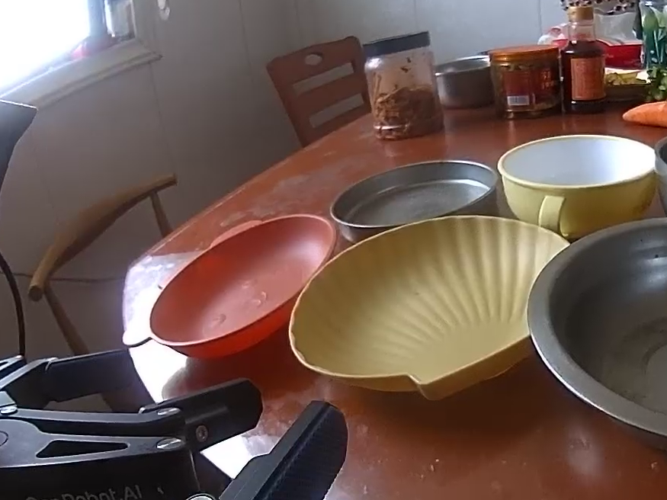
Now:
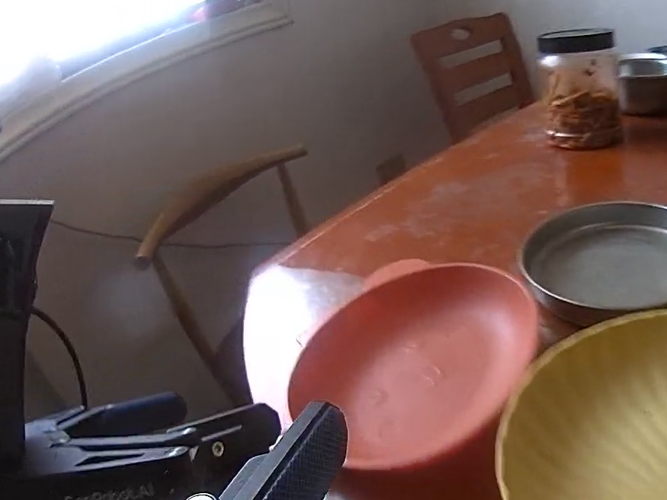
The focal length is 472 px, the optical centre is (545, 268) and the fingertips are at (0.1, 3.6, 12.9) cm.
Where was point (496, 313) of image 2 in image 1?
[310, 247]
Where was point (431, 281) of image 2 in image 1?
[260, 235]
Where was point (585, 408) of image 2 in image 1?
[366, 291]
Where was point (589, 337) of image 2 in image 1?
[369, 241]
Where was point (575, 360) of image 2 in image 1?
[359, 259]
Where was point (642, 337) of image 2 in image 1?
[413, 238]
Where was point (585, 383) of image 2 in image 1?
[367, 273]
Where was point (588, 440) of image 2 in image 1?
[367, 316]
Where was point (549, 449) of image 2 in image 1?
[335, 321]
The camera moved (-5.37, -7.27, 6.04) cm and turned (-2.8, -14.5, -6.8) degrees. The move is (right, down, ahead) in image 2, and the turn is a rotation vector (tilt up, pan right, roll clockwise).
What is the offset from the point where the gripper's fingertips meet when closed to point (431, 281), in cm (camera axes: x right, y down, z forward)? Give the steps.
In image 1: (260, 235)
Lens distortion: too large to triangulate
Depth by eye ≈ 29.8 cm
Right of the camera ≈ -7.4 cm
Down from the camera ≈ 0.9 cm
Offset = (right, down, depth) - fingertips = (-7.4, 0.9, 29.8) - (0.1, 3.6, 12.9) = (-7.5, -2.7, 16.9) cm
If I closed now, would that point be between the fingertips? no
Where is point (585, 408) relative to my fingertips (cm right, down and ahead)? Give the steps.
In image 1: (366, 291)
Lens distortion: small
Without the rotation = (366, 291) rotated by (2.8, 14.5, 6.8) degrees = (493, 254)
Parallax in y = 254 - 408 = -154 px
Pixels from centre = 254 - 268 = -14 px
Depth = (focal length * move down - pixels from centre * move ahead) / parallax = (472 * (-7.27) - (-14) * 6.04) / (-154) = (-3431.44 - (-84.56)) / (-154) = -3346.88 / (-154) = 21.7 cm
Right of the camera ≈ 1.9 cm
Down from the camera ≈ 6.7 cm
Offset = (right, down, depth) - fingertips = (1.9, 6.7, 21.7) - (0.1, 3.6, 12.9) = (1.8, 3.1, 8.8) cm
If I closed now, would that point be between the fingertips? no
